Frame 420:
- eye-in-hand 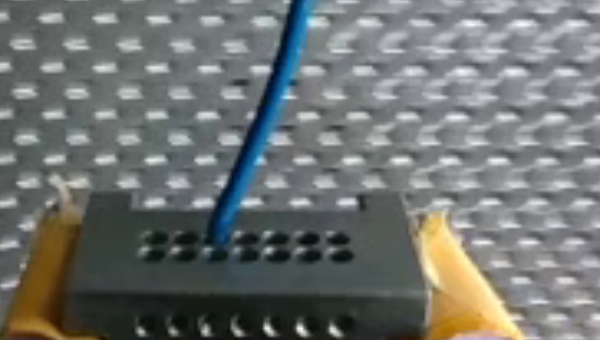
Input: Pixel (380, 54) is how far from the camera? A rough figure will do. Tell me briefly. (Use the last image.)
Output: It's about 383 mm away.
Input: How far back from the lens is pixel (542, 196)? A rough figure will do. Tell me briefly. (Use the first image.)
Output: 429 mm from the camera.
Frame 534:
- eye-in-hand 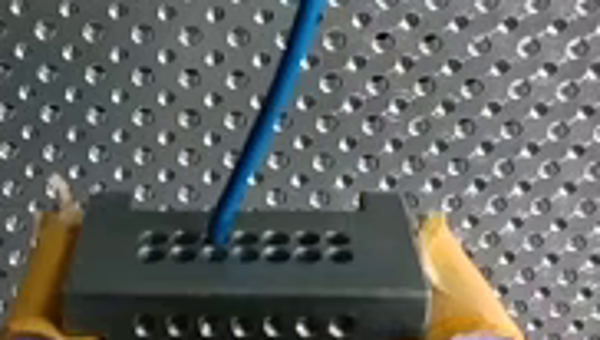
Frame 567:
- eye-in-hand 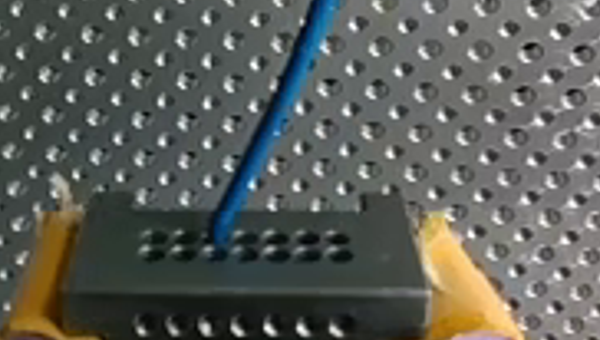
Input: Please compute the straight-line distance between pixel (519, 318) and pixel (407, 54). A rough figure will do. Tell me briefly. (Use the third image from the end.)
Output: About 145 mm.
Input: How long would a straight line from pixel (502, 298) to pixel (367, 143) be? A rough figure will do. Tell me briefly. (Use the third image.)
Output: Roughly 106 mm.
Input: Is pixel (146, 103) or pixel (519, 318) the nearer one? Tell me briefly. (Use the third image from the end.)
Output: Looks like pixel (146, 103).
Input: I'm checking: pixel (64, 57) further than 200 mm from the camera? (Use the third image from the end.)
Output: Yep.
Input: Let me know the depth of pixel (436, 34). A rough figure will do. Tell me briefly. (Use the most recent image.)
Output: 404 mm from the camera.
